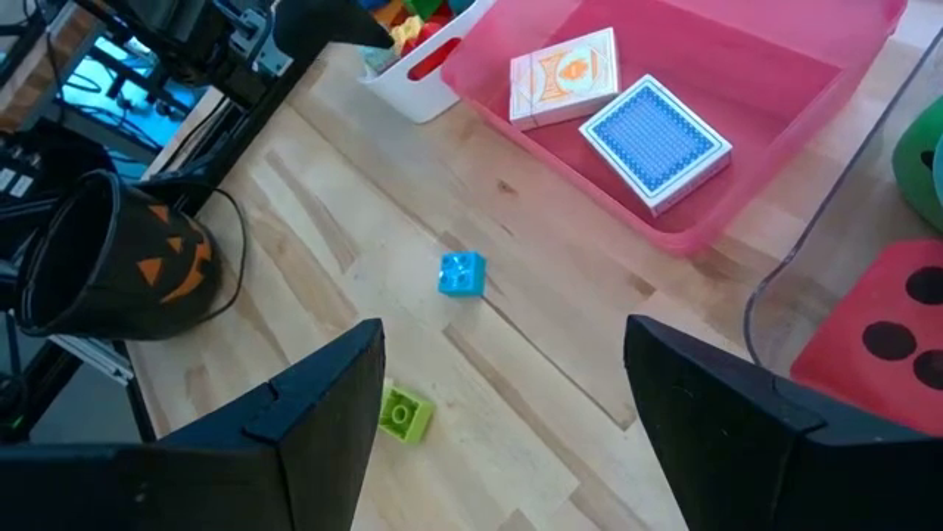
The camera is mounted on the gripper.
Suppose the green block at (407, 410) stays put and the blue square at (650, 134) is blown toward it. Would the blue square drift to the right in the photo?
no
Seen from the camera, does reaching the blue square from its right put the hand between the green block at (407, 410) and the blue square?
no
